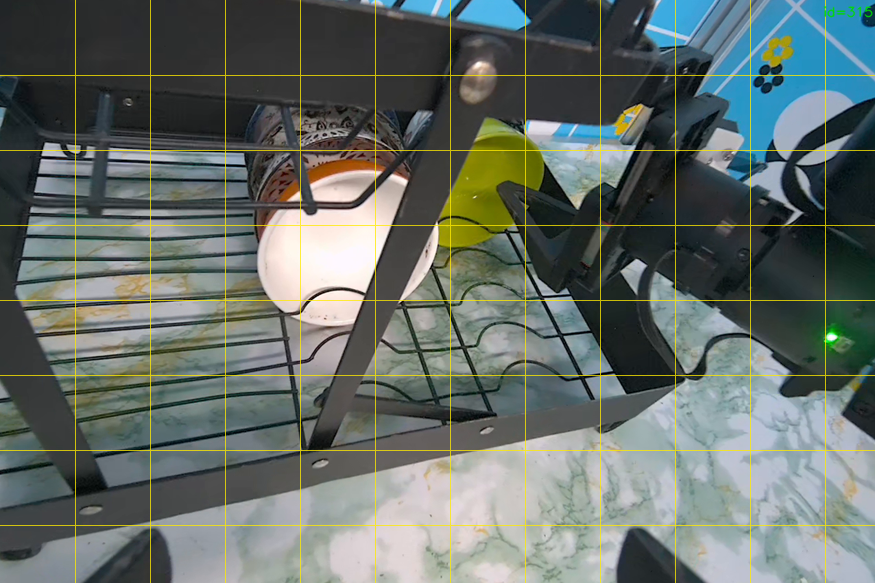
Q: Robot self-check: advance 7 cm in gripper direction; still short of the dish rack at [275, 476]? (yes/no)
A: yes
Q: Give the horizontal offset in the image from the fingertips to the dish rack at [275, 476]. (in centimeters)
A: left by 5.3 cm
